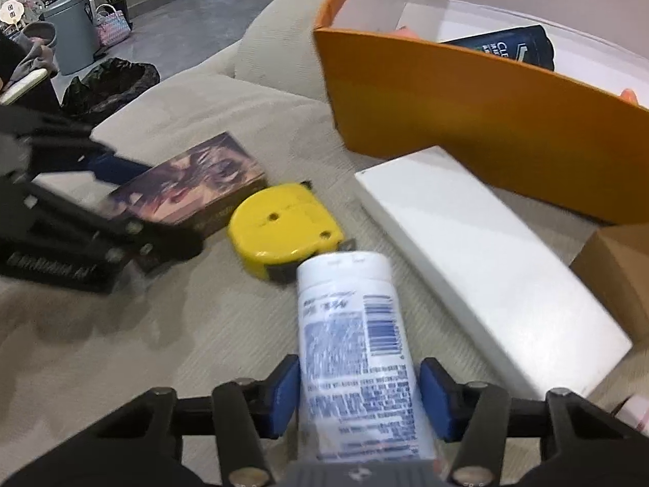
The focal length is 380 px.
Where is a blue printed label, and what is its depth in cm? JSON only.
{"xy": [355, 357], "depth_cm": 12.1}
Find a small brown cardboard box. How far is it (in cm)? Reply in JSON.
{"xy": [639, 280], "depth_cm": 13.5}
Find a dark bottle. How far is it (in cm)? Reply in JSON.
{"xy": [510, 46], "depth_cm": 23.2}
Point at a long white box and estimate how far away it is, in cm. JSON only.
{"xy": [485, 270], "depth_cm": 14.9}
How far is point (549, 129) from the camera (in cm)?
16.4
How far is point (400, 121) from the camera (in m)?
0.198
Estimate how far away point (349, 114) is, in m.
0.204
